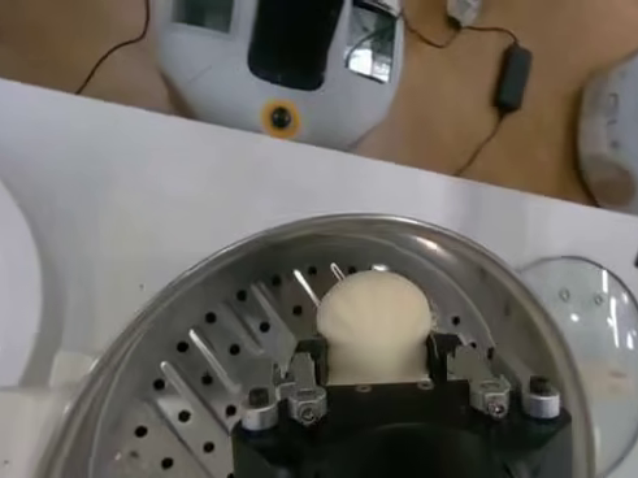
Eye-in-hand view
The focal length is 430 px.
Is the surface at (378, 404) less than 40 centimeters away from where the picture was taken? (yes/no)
Yes.
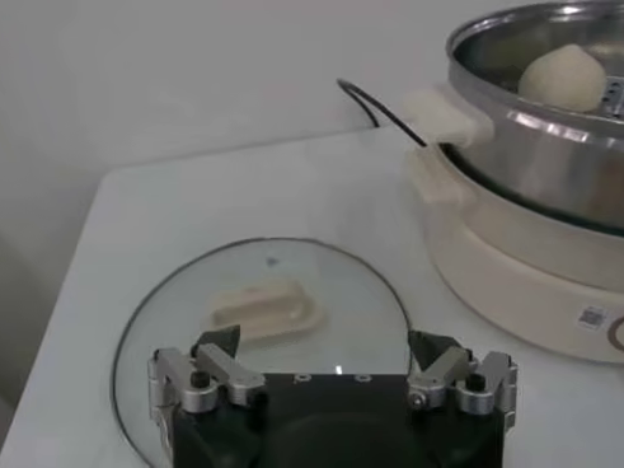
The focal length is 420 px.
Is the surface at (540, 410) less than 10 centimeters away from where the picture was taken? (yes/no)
No.
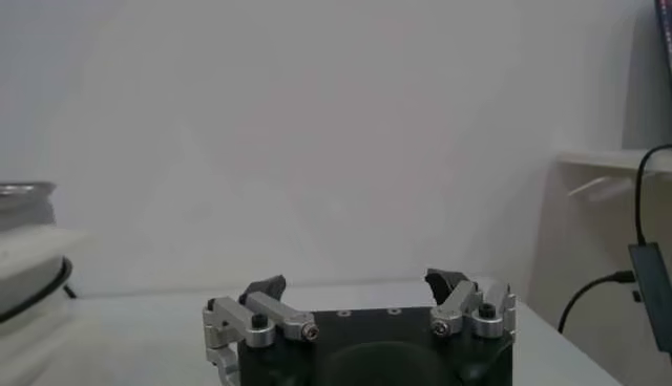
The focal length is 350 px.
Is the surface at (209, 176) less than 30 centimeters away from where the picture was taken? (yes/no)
No.
